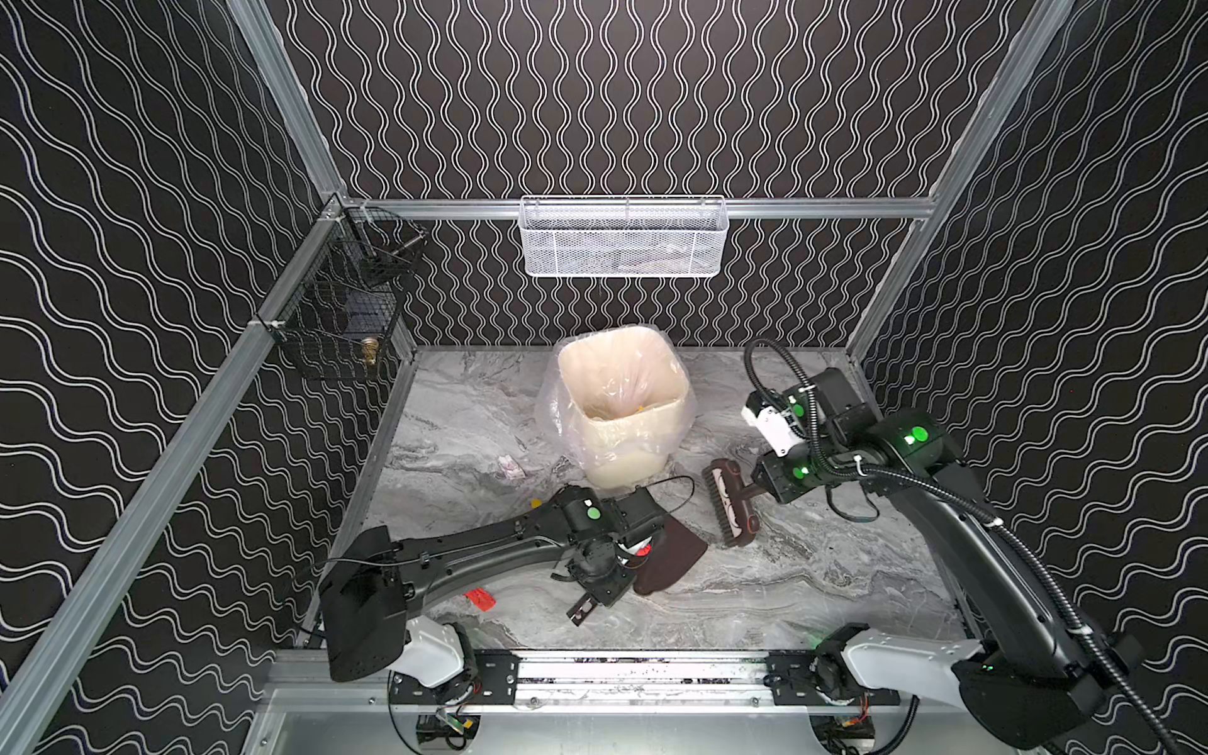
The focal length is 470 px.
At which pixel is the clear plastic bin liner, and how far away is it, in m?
(620, 401), 0.961 m
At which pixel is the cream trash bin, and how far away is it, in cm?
(626, 387), 95.0 cm
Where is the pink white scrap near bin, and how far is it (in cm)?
(511, 469), 99.7 cm
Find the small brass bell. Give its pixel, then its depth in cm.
(370, 345), 82.9 cm
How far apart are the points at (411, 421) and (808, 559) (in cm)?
89.5
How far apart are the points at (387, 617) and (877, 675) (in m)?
0.597
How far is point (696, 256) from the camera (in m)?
0.900
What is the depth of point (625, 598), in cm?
84.3
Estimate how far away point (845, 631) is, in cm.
68.9
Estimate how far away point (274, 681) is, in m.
0.774
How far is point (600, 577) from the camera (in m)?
0.647
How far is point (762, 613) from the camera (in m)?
0.832
